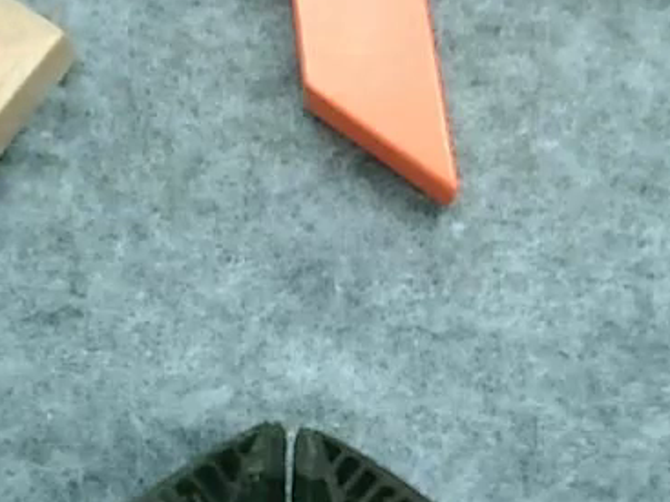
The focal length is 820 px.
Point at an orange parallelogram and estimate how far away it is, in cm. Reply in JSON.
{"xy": [367, 31], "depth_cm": 15.5}
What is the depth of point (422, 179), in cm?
15.0
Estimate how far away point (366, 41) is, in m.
0.155
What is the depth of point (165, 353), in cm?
14.8
